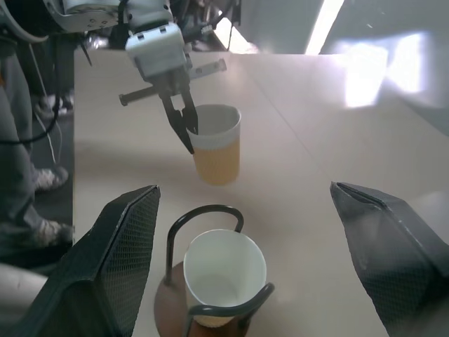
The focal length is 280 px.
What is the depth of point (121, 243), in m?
0.068
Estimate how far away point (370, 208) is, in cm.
7.7
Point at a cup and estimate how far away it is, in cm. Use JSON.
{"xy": [215, 144], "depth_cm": 29.8}
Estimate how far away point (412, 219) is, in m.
0.067
